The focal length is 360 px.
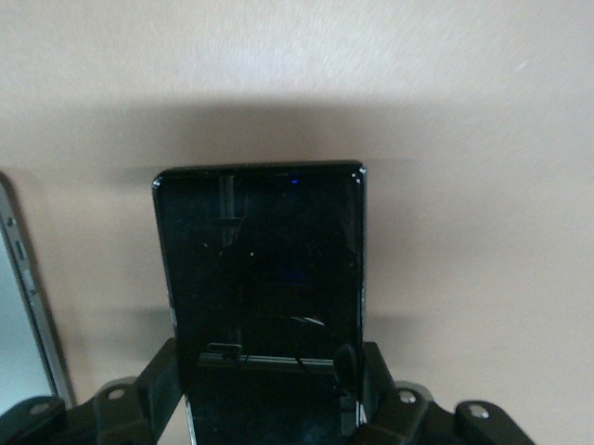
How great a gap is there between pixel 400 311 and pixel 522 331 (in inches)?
2.19

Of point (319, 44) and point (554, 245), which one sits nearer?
point (319, 44)

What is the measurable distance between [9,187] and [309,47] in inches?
5.04

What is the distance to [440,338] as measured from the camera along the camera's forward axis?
16.0 cm

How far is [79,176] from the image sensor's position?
139 millimetres

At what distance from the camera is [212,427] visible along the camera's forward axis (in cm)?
14.2

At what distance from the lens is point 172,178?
0.380ft

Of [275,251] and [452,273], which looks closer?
[275,251]

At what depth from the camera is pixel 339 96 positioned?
5.03 inches

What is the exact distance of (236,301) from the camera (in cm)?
12.7

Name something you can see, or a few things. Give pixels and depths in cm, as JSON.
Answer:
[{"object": "phone", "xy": [260, 270], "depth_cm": 12.3}]

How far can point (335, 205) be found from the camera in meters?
0.11

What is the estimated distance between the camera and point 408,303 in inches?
6.07

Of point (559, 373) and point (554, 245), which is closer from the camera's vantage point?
point (554, 245)

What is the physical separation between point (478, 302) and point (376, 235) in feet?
0.18

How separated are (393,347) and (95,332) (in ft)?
0.44

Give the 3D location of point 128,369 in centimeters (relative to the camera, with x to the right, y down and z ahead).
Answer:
(-8.1, 6.9, 16.8)

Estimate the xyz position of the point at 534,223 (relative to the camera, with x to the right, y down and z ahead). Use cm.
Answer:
(9.3, 0.0, 14.2)
